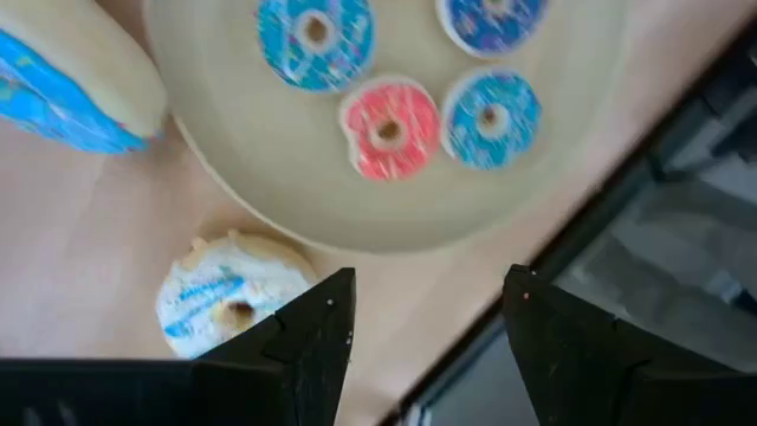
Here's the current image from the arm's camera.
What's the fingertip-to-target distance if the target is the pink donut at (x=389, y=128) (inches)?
About 3.6 inches from the pink donut at (x=389, y=128).
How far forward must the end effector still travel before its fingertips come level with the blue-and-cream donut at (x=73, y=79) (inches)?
Around 0.6 inches to go.
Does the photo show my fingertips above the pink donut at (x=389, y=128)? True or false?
False.
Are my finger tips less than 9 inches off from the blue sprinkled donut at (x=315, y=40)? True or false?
True.
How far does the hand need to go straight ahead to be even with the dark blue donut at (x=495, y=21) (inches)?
It's 3.2 inches.
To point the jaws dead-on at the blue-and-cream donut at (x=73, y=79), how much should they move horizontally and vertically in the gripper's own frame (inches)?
The sideways and vertical offset from the gripper's axis to the blue-and-cream donut at (x=73, y=79) is 3.8 inches left and 2.2 inches up.
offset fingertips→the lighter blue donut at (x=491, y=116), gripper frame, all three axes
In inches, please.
You'd move 1.6 inches right, 1.5 inches up and 3.5 inches forward.
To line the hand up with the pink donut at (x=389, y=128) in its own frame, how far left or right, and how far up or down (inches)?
The in-plane displacement from the gripper axis to the pink donut at (x=389, y=128) amounts to 0.3 inches left and 1.3 inches up.
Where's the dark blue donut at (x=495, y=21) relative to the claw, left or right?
Hmm, right.
